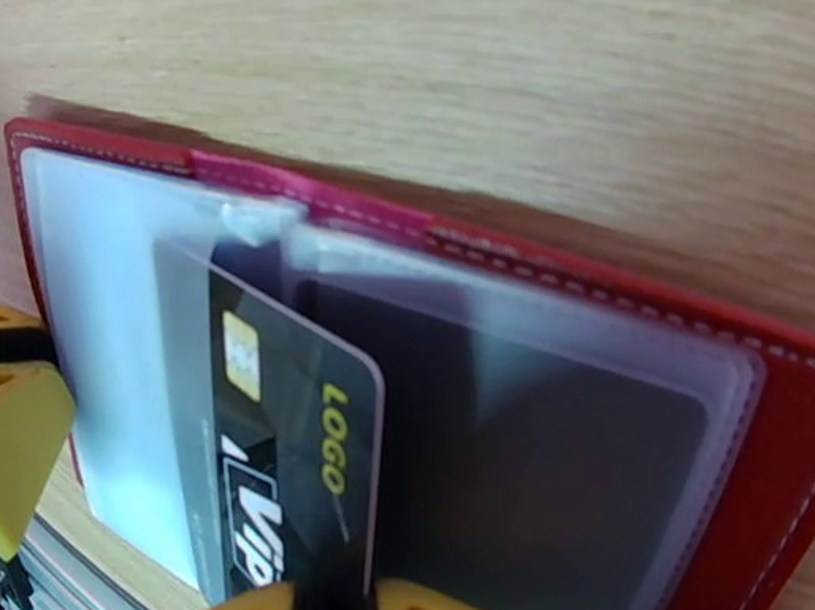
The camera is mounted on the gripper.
> what correction lines the end effector up with the black credit card near (297, 461)? horizontal and vertical
[inches] Count right and down as positive.
-0.3, -0.8
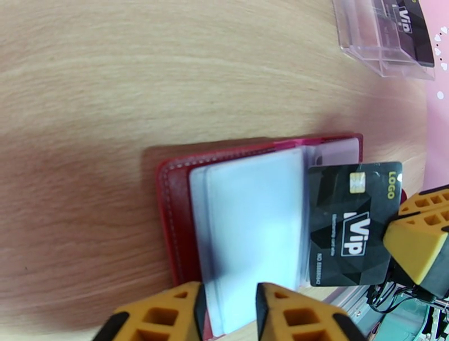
> what correction lines the end effector up with the black credit card near (347, 224)? horizontal and vertical
[inches] Use signs: + is right and down.
2.6, -0.2
